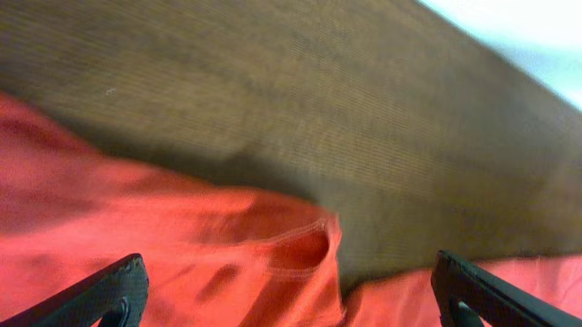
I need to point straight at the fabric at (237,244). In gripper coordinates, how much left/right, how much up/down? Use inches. 1.1in to the left, then 1.5in down.
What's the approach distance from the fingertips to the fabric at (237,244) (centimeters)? Approximately 5.4cm.
